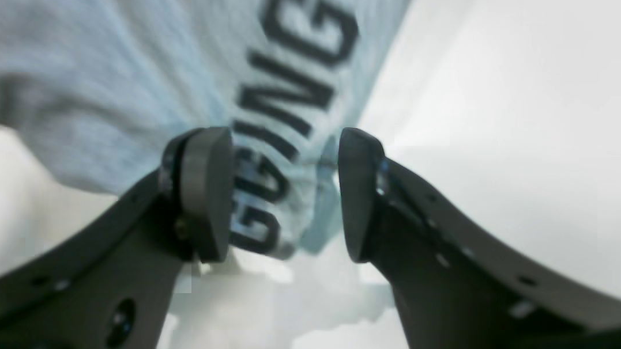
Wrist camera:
How far does the point near (106, 35) lie from the point of view of this shot? Give it in inches. Just the number.
Answer: 4.8
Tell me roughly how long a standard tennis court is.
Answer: A standard tennis court is about 23.8 metres long.
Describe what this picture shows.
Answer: Two black gripper fingers are positioned around a crumpled light blue fabric with dark letters, lying on a white surface.
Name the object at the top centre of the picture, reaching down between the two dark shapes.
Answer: Light blue cloth with dark lettering
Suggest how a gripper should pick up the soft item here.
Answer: Pinch a fold and lift gently
